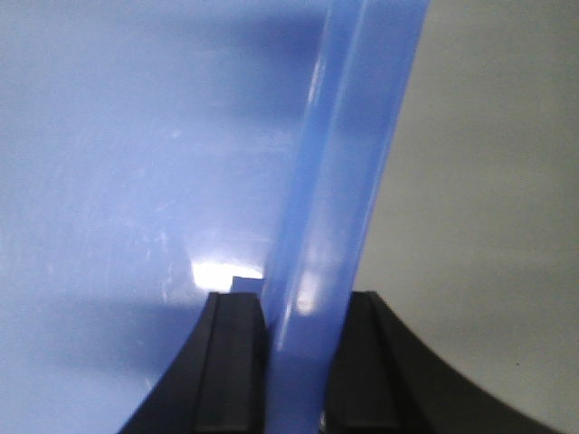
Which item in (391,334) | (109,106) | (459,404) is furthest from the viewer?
(109,106)

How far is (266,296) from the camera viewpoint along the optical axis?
147 millimetres

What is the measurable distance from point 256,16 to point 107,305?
0.109 meters

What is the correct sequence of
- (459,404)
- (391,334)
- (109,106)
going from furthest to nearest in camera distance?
(109,106) → (391,334) → (459,404)

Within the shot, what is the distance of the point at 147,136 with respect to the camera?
5.88 inches

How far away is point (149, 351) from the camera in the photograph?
0.152 metres

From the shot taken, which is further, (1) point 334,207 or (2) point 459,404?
(1) point 334,207

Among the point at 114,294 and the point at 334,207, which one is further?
the point at 114,294

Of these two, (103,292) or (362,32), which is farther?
(103,292)

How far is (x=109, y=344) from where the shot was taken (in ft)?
0.496

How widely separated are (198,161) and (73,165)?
1.62 inches

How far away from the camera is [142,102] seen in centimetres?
14.9

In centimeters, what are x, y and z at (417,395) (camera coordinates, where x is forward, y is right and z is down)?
(6.8, 1.9, 2.9)

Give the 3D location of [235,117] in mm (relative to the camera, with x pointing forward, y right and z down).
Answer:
(151, -18, -28)

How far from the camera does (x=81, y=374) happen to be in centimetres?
15.1

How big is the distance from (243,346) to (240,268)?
6.4 centimetres

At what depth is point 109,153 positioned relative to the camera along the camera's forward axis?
0.150 m

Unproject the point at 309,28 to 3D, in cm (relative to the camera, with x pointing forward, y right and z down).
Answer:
(15.0, 0.7, -5.8)

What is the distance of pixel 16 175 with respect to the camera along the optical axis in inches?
5.97

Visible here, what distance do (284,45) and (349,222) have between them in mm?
80

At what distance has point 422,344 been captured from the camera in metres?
0.083

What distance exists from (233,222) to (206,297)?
27 millimetres

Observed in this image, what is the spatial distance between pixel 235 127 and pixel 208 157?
1.4 cm
